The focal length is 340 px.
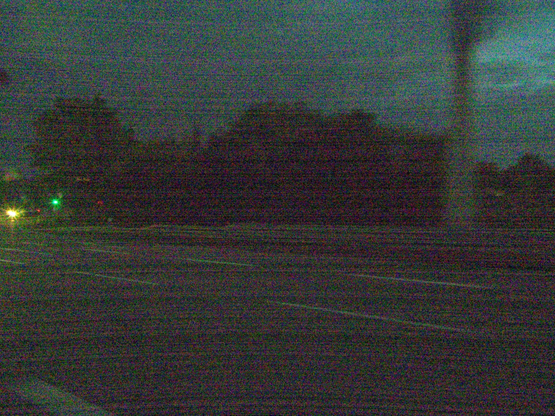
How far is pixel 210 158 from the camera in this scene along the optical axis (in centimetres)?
2122

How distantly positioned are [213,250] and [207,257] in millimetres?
2678

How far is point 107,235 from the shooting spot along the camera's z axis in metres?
21.4

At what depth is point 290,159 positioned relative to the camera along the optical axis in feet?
72.1

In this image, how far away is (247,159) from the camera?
63.3ft

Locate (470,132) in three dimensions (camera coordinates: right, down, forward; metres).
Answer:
(6.64, -2.51, 12.20)

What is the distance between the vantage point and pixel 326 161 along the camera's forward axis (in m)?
20.3

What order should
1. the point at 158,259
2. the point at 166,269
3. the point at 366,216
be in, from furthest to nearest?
the point at 366,216 > the point at 158,259 > the point at 166,269

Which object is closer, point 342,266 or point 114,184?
point 342,266

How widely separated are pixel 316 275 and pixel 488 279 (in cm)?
415

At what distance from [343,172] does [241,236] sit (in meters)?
6.18

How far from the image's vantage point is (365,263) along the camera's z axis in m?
11.5

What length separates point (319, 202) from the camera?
1751cm

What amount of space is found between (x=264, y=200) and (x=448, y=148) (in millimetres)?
9482

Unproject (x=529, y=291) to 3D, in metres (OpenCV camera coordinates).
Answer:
(5.24, 1.67, 7.38)

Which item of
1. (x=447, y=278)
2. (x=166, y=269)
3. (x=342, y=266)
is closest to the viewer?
(x=447, y=278)

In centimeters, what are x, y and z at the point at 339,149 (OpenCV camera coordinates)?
(310, -288, 1758)

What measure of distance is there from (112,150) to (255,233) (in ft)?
86.8

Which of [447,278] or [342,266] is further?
[342,266]

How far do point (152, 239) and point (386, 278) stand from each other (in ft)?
48.7

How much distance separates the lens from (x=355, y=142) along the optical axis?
16.5 meters

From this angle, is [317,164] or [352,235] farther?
[317,164]

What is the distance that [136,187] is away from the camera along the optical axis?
2654cm
